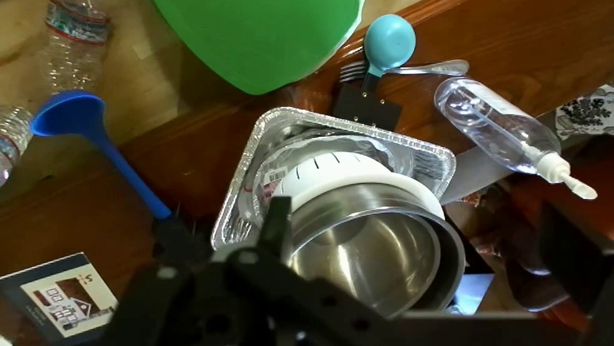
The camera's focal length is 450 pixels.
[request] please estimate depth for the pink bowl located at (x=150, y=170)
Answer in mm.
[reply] No pink bowl in view, so I can't say.
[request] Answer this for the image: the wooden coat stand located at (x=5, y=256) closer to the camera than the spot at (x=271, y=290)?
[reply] I can't spot any wooden coat stand.
